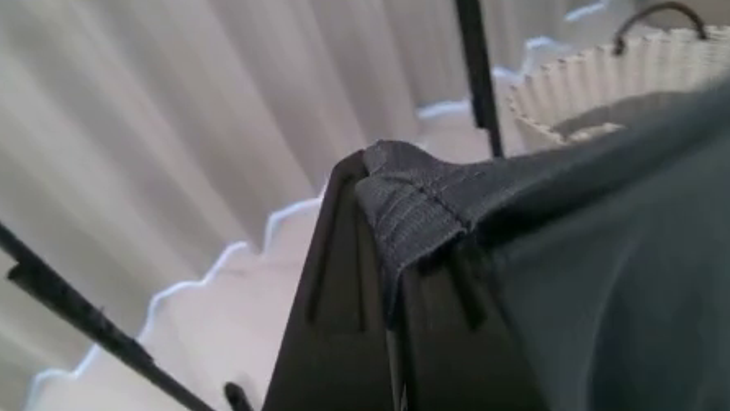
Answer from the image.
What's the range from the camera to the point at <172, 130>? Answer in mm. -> 1235 mm.
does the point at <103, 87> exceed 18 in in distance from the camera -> Yep.
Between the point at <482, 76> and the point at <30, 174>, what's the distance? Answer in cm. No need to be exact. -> 97 cm.
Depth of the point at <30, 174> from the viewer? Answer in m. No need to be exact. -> 1.12 m.
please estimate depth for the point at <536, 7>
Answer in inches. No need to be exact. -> 66 in.
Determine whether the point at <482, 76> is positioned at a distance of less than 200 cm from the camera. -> Yep.
